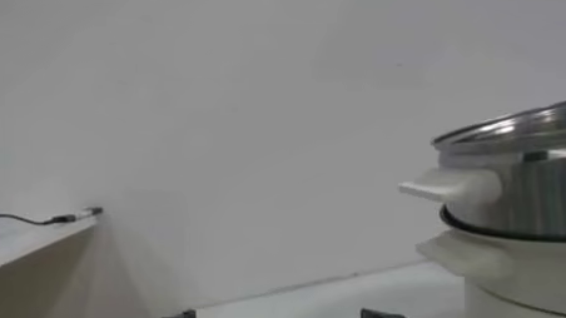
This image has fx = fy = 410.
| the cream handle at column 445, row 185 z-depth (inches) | 12 |
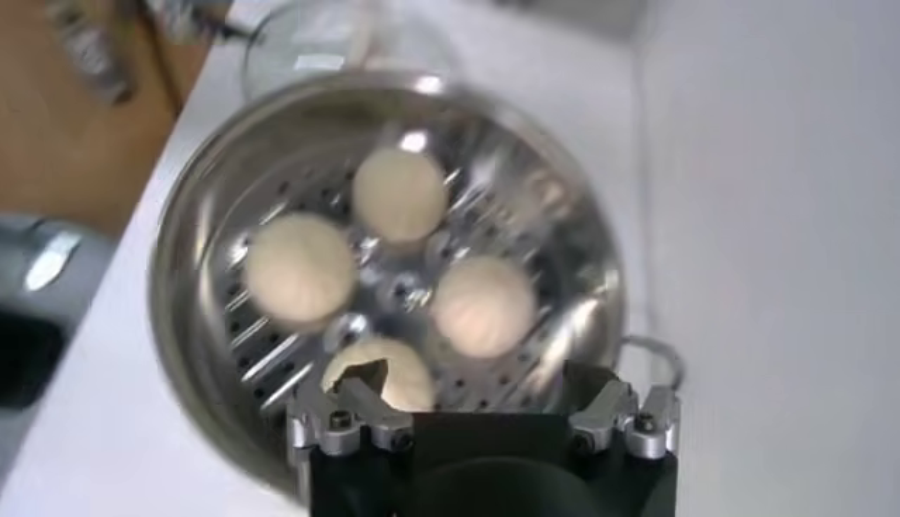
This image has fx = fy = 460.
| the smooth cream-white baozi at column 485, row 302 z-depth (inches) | 13 |
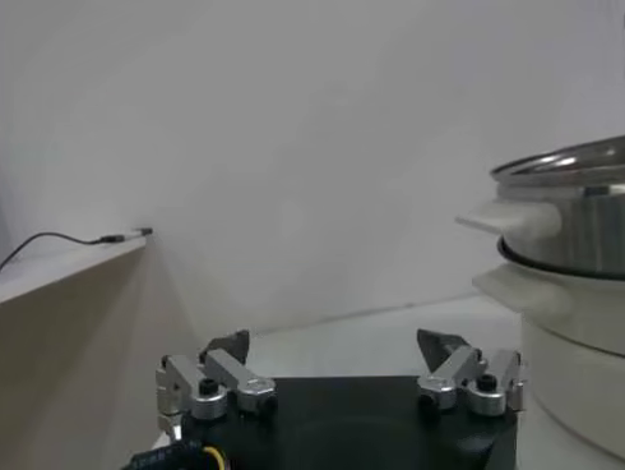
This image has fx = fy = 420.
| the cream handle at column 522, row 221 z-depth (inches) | 12 |
